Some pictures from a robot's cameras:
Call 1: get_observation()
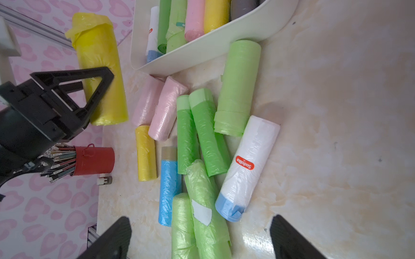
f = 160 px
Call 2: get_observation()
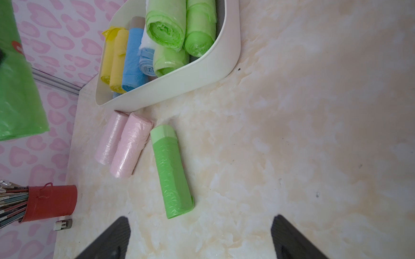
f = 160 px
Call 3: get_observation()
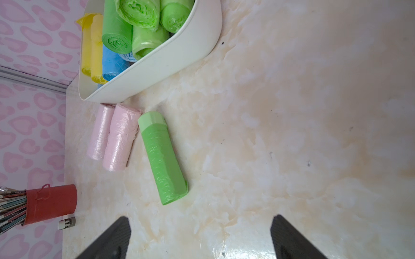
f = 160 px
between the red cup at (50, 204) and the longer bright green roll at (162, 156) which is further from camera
red cup
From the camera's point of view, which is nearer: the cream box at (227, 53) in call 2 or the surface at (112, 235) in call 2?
surface at (112, 235) in call 2
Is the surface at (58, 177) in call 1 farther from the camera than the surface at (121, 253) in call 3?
Yep.
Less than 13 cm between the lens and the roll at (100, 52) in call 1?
Nope.
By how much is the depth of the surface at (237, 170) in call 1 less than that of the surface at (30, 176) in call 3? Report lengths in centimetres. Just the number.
32.9
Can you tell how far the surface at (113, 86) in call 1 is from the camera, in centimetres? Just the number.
21.0
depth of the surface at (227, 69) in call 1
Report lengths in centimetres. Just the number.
25.5
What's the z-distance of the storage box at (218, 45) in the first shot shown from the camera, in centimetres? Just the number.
27.4
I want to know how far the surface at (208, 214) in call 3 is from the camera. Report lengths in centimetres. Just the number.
23.6
